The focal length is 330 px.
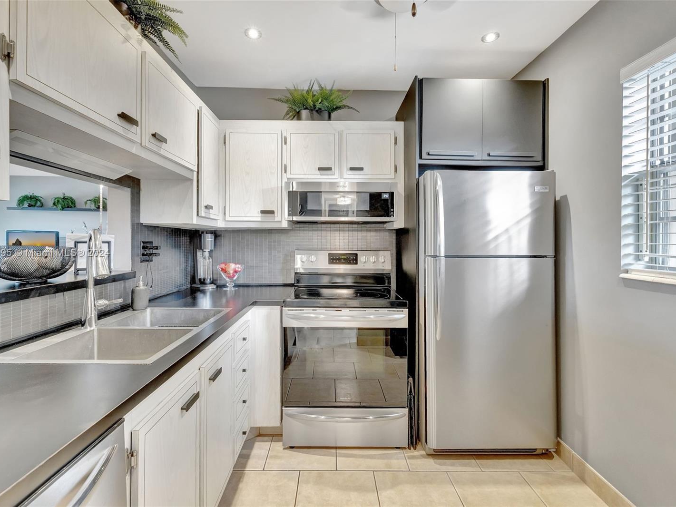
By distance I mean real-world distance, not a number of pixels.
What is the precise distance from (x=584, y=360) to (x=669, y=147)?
1.11 meters

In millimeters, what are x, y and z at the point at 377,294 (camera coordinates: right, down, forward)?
(301, 313, 2552)

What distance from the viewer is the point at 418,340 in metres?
2.07

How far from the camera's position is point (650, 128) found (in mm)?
1444

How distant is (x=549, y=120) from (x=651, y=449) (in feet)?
6.01

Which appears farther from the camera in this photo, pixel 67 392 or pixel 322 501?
pixel 322 501

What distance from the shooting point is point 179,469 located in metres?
1.08

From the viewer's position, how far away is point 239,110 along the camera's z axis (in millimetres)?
2741

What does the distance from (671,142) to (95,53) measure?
88.2 inches

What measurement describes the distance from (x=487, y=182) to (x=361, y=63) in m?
1.22

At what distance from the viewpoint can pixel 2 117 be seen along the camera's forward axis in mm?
845

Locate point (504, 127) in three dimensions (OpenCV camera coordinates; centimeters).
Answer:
(107, -81, 214)

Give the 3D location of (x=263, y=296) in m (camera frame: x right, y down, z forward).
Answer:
(-0.52, 0.30, 2.33)

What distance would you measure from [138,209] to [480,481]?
8.22 ft

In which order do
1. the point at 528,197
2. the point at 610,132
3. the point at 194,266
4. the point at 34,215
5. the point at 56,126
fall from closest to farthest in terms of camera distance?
the point at 56,126, the point at 34,215, the point at 610,132, the point at 528,197, the point at 194,266

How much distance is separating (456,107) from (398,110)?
582mm

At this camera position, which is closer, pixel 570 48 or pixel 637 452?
pixel 637 452

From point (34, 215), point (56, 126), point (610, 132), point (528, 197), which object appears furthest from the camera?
point (528, 197)

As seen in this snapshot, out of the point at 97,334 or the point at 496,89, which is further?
the point at 496,89

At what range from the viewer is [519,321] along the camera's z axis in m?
1.95

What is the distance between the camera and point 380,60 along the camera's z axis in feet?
7.50

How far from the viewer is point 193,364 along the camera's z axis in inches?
47.3

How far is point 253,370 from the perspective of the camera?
6.95 ft
